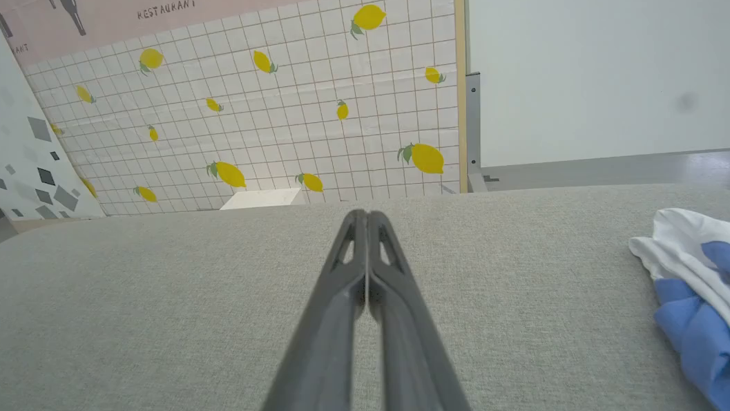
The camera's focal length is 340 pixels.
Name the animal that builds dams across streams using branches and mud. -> The beaver
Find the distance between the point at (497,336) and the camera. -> 22.4 cm.
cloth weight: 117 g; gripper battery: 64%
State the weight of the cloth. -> 117 g
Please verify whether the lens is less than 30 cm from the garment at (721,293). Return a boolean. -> True
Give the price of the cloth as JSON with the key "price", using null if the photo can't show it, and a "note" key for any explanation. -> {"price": null, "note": "The price can't be told from the photo."}
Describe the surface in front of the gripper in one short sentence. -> It is a flat, plain grey surface with a slightly speckled texture.
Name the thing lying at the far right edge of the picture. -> A crumpled blue and white cloth
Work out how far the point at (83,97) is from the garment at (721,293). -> 135.2 cm.
